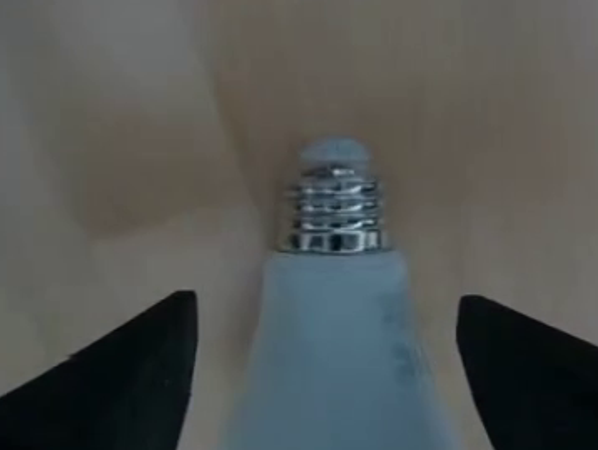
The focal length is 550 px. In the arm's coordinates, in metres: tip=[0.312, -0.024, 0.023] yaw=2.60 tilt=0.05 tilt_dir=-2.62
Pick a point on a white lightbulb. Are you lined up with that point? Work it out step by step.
White lightbulb: at (328, 380)
Going straight down, the gripper lands at: (325, 294)
Gap right in the image ≈ 0.000 m
Gap up in the image ≈ -0.015 m
Image right, in the arm's axes = (cos(yaw), sin(yaw)) = (cos(2.60), sin(2.60)) = (-0.857, 0.516)
Image up, in the arm's axes = (-sin(yaw), cos(yaw)) = (-0.516, -0.857)
Move = gap right · image right + gap up · image up = 0.000 · (-0.857, 0.516) + (-0.015) · (-0.516, -0.857) = (0.008, 0.013) m
Goal = tip + move = (0.312, -0.024) + (0.008, 0.013) = (0.320, -0.011) m
Distance to move = √(0.008² + 0.013²) = 0.015 m
Lined up (within 0.02 m)? 0.015 < 0.02, so yes
